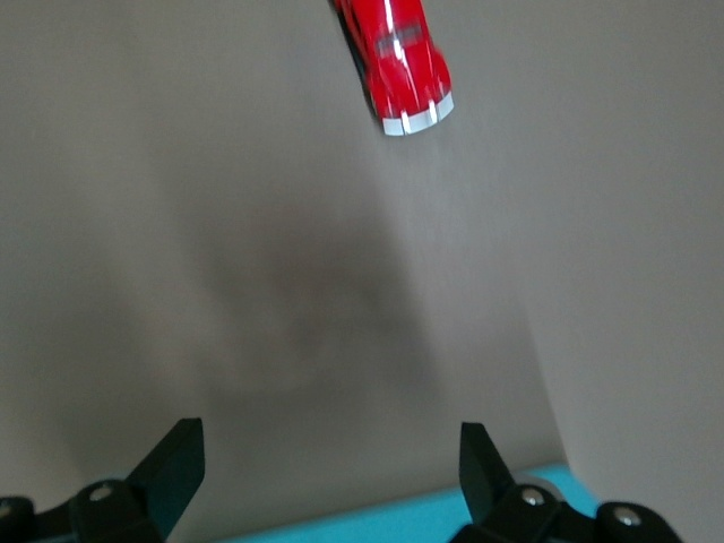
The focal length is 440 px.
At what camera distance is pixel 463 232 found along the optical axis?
27.7 centimetres

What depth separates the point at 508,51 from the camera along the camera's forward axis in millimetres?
258

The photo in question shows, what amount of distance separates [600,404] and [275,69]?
0.304m

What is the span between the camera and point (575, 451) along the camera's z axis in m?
0.304

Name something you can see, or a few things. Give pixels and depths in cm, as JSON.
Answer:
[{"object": "toy", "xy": [395, 62], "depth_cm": 23.9}]

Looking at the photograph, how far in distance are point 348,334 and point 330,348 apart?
16 millimetres

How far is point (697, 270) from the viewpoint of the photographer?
0.281m

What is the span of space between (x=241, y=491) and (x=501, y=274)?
237 millimetres

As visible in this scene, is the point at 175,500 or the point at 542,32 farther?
the point at 542,32

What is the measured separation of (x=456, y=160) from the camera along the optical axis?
0.269 metres

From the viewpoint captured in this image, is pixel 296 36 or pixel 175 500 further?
pixel 296 36

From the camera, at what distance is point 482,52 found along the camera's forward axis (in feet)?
0.845

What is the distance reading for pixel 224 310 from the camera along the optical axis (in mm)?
287

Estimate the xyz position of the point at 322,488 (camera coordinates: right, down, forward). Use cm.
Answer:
(-3.0, 15.3, 31.0)

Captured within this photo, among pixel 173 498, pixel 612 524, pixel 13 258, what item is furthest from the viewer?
pixel 13 258

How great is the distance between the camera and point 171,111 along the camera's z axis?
265 millimetres

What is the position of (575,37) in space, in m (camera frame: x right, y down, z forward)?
(0.124, -0.139, 0.256)

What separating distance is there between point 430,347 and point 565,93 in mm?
178
